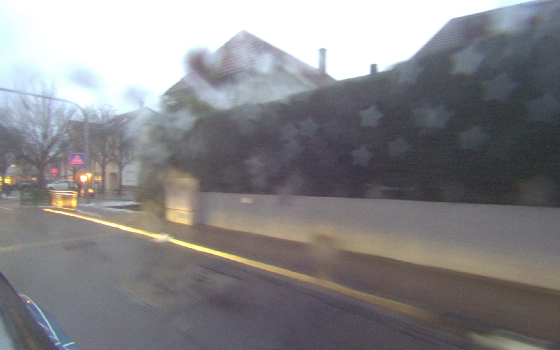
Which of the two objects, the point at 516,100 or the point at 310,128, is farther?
the point at 310,128

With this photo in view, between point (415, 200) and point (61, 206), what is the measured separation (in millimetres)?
16342

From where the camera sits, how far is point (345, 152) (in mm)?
5287

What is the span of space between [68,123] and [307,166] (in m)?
22.9

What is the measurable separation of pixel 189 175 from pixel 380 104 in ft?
21.1

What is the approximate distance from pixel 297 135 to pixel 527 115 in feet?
11.8

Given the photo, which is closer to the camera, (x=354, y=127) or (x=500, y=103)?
(x=500, y=103)

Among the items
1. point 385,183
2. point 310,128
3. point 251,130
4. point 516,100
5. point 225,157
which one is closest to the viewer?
point 516,100

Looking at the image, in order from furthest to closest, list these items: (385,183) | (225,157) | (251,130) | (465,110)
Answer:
(225,157) > (251,130) > (385,183) > (465,110)

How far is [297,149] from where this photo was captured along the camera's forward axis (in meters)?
6.05

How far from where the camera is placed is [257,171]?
6.98 metres

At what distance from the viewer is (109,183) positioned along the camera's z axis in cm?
4646

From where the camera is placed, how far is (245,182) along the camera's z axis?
7.37 metres

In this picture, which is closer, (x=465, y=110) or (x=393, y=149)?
(x=465, y=110)

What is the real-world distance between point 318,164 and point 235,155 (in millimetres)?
2462

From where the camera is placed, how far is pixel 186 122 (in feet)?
29.3

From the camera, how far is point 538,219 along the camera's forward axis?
3.52 meters

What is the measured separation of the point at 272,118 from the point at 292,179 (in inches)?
53.9

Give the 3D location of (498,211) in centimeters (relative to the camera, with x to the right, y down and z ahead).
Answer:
(290, 47, 379)

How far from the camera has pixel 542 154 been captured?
342cm

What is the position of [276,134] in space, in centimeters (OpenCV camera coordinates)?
(1, -84, 641)

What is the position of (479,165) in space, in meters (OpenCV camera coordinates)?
(2.71, -0.11, 3.88)

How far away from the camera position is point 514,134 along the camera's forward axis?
3.58m
